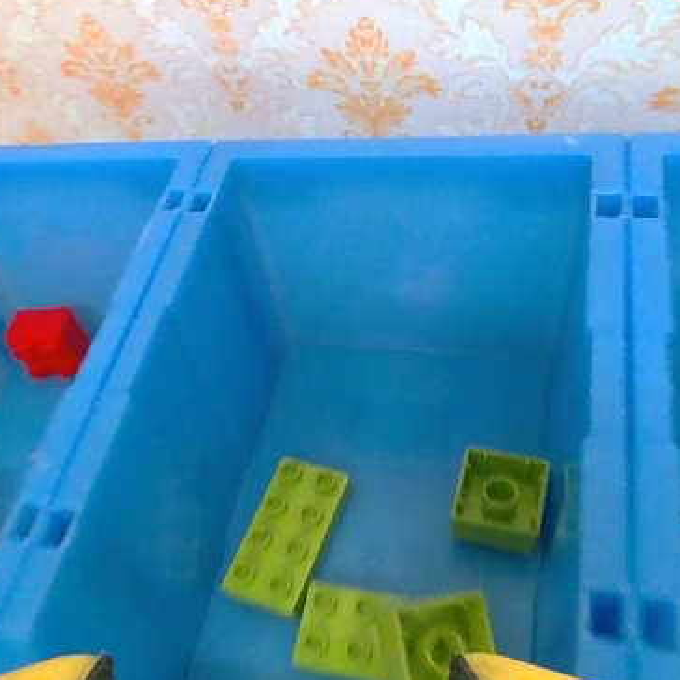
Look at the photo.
**How far into the scene is the lime green lego near (x=280, y=550), counting from the camera?**
Approximately 11.6 in.

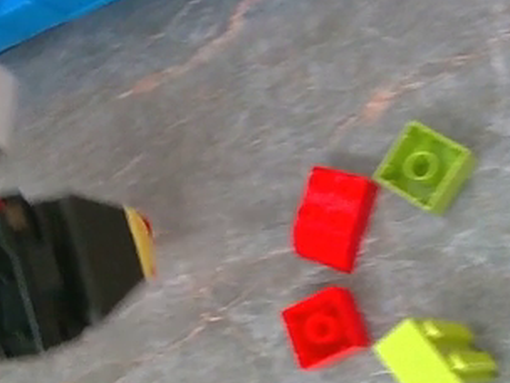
**How far into the scene is the lime green lego near (x=425, y=167), counting from the camera?**
Approximately 12.0 in.

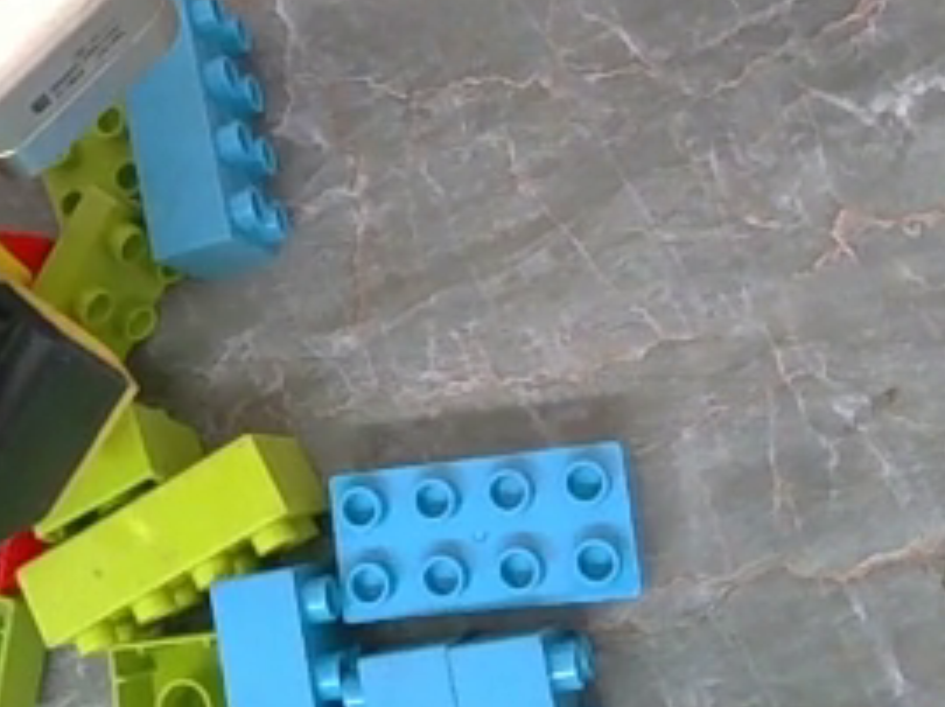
**How far into the scene is the light-blue brick near (x=481, y=533), counting from the camera?**
Approximately 11.2 in.

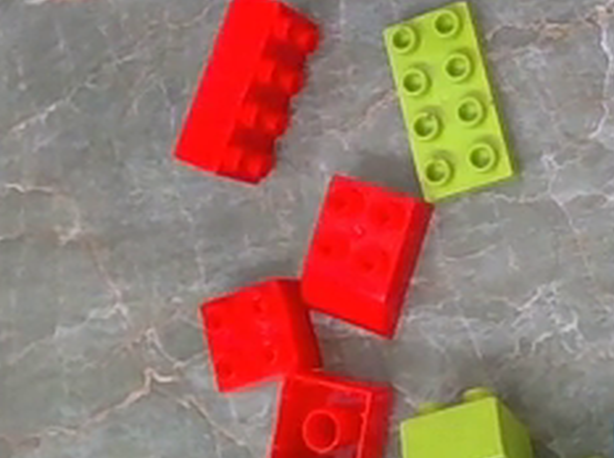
**How far into the scene is the lime green lego near (x=454, y=132), counting from the camera?**
Approximately 13.6 in.

